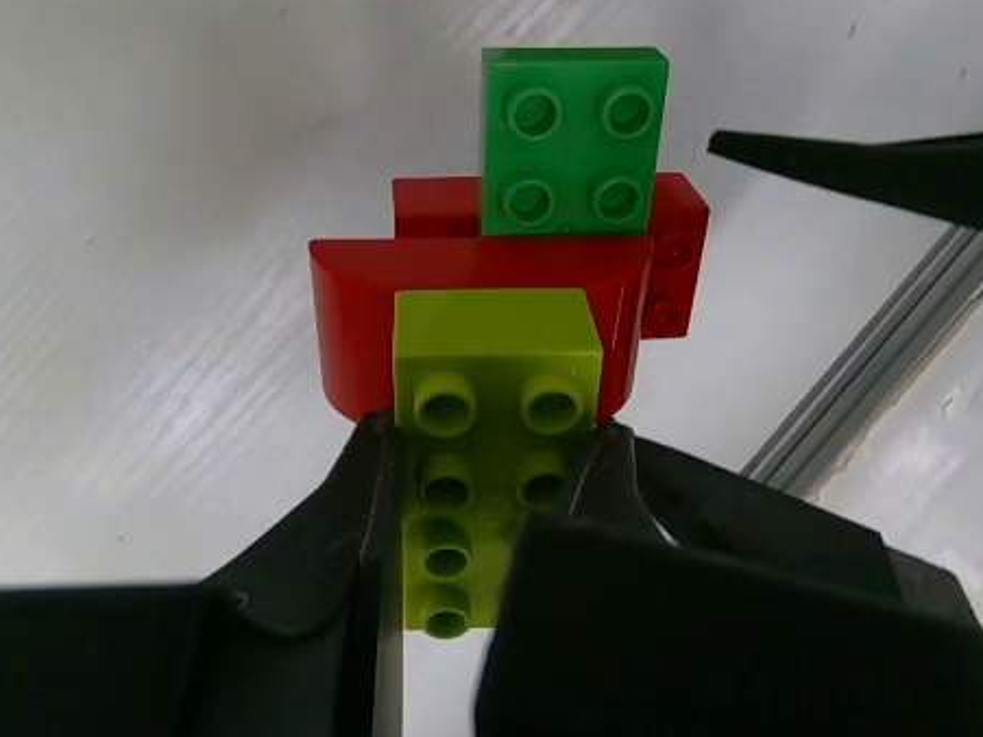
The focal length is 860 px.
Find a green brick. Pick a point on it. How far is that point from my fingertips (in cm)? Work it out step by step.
Where the fingertips would meet: pixel (446, 444), depth ~ 14.9 cm
Green brick: pixel (572, 116), depth ~ 14.8 cm
Forward = object depth - fingertip depth = 14.8 - 14.9 = -0.1 cm
Right of the fingertips ~ 2.2 cm
Down from the fingertips ~ -5.7 cm
Distance = sqrt(forward**2 + right**2 + down**2) = sqrt((-0.1)**2 + 2.2**2 + (-5.7)**2) = 6.1 cm
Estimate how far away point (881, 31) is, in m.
0.31
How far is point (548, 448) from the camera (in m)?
0.13
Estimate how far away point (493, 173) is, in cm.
15.2
